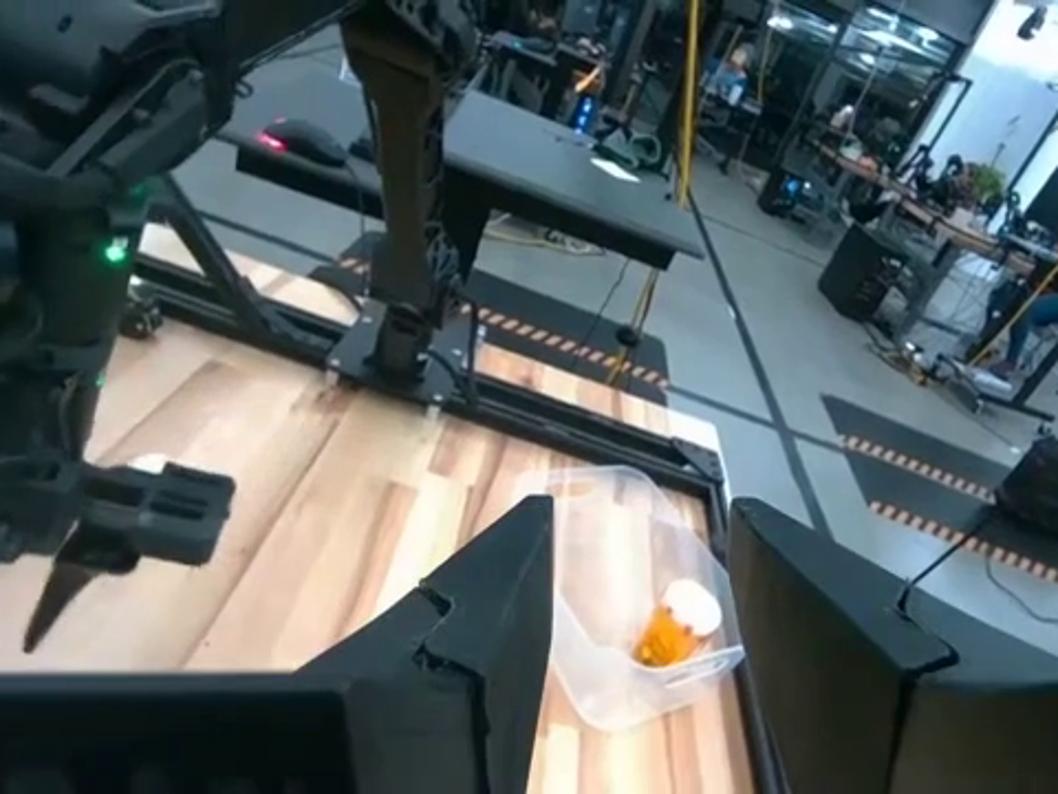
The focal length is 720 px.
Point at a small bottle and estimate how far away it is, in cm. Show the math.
Pixel: (684, 620)
Endpoints: (663, 666), (702, 587)
Size in pixels = √((702 − 663)² + (666 − 587)²) = 88 px
Physical size ≈ 6.6 cm
Distance from the camera = focal length × physical size ÷ size in pixels = 720 × 6.6 ÷ 88 = 54.0 cm
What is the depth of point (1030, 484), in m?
3.085
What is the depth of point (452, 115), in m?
1.307
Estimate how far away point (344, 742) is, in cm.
3.5
